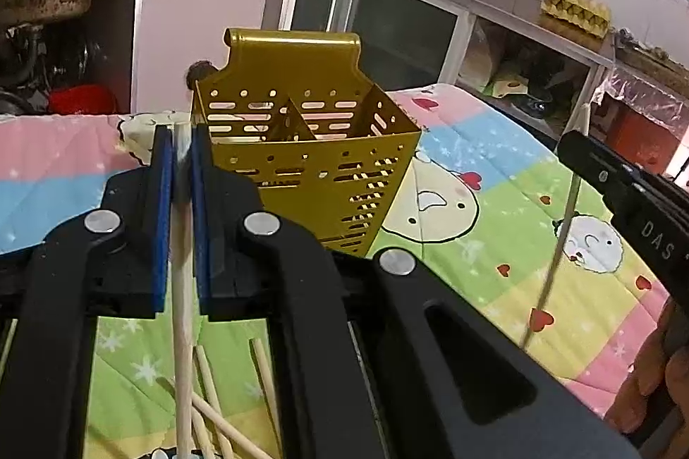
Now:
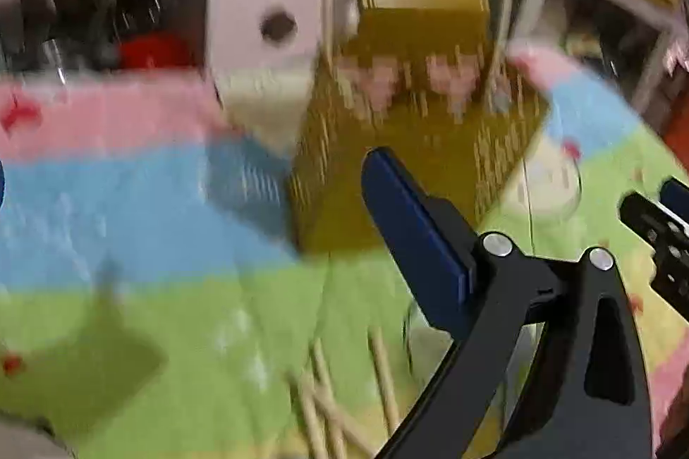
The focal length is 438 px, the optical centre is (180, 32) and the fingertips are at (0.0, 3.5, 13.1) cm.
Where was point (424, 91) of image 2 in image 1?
[299, 124]
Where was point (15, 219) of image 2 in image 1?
out of view
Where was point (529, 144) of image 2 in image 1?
[408, 173]
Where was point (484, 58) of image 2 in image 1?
[360, 94]
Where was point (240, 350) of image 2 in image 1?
[130, 349]
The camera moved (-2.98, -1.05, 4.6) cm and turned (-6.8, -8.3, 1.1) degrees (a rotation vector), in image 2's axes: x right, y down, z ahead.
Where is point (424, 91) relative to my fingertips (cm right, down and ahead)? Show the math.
Same point in image 1: (299, 124)
Lens distortion: too large to triangulate
Depth by eye ≈ 27.5 cm
Right of the camera ≈ 17.4 cm
Down from the camera ≈ 4.2 cm
Offset = (right, down, depth) − fingertips = (17.4, 4.2, 27.5) − (0.0, 3.5, 13.1) = (17.4, 0.7, 14.4) cm
Would closing now pinch that exact spot? no
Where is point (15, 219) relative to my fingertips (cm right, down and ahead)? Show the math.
Same point in image 1: out of view, so can't triangulate
Depth by eye ≈ 27.6 cm
Right of the camera ≈ -11.8 cm
Down from the camera ≈ 13.4 cm
Offset = (right, down, depth) − fingertips = (-11.8, 13.4, 27.6) − (0.0, 3.5, 13.1) = (-11.8, 9.9, 14.5) cm
Would closing now pinch that exact spot? no
